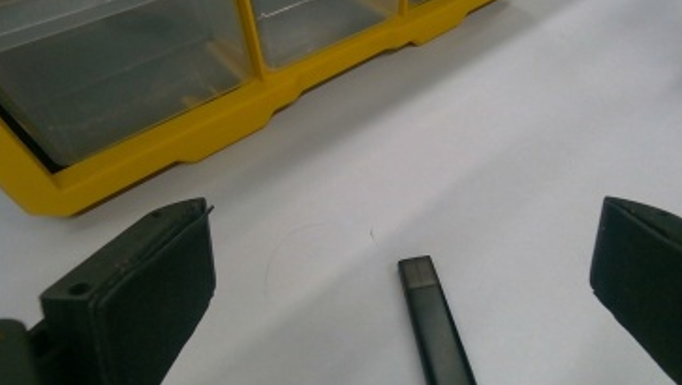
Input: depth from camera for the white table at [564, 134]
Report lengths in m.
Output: about 0.247 m
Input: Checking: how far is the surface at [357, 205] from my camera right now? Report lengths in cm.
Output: about 21.7 cm
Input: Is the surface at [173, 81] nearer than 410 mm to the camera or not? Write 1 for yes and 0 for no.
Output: 1
